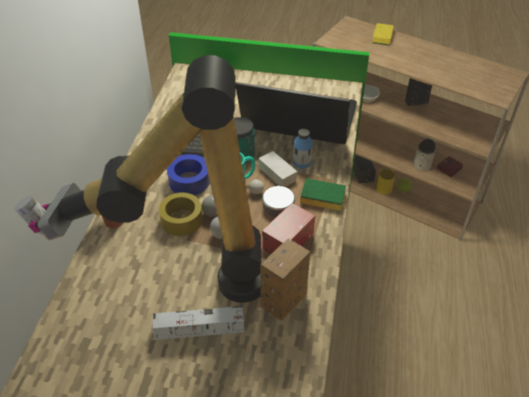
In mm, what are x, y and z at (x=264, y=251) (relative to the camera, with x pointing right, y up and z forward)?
(-1, -131, 1475)

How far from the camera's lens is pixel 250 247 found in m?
1.280

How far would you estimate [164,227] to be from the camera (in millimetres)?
1517

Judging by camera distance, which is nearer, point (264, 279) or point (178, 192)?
point (264, 279)

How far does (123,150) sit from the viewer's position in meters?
1.998

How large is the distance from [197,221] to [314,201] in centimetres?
31.1

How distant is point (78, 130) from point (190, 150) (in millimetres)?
313

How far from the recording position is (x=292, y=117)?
1.708 meters

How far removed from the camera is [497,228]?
8.698ft

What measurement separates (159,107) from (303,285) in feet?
2.767

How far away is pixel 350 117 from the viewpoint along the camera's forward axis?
1837mm

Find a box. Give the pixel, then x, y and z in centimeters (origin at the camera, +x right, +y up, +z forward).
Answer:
(197, 322), at (-14.2, -26.5, 127.7)

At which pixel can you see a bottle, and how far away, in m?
[302,150], 1.640 m

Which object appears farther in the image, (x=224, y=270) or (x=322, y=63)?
(x=322, y=63)

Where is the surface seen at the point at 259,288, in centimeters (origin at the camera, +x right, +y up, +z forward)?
(-1.2, -20.3, 135.6)

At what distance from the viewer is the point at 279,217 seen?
1464 millimetres

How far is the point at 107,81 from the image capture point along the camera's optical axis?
5.901 ft

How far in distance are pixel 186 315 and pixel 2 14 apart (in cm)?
73.4

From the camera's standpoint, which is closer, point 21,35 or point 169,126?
point 169,126
